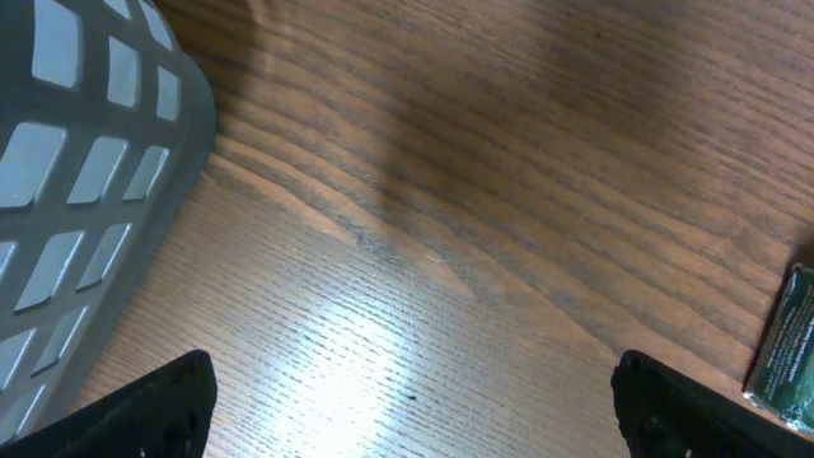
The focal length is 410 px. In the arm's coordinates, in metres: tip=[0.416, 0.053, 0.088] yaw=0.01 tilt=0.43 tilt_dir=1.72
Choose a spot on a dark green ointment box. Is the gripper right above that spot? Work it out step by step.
Dark green ointment box: pixel (779, 392)
Where the gripper would land: (422, 295)
Offset right in the picture ≈ 0.151 m
Offset up in the picture ≈ -0.035 m
Picture right, in the arm's axes = (cos(yaw), sin(yaw)) = (cos(0.01), sin(0.01)) = (1.000, 0.010)
Picture up, in the arm's axes = (-sin(yaw), cos(yaw)) = (-0.010, 1.000)
Move = offset right · picture right + offset up · picture up = 0.151 · (1.000, 0.010) + (-0.035) · (-0.010, 1.000) = (0.151, -0.033) m
Goal = tip + move = (0.416, 0.053) + (0.151, -0.033) = (0.567, 0.020) m
Distance to move = √(0.151² + (-0.033)²) = 0.155 m
Lined up (within 0.02 m)? 0.155 ≥ 0.02, so no
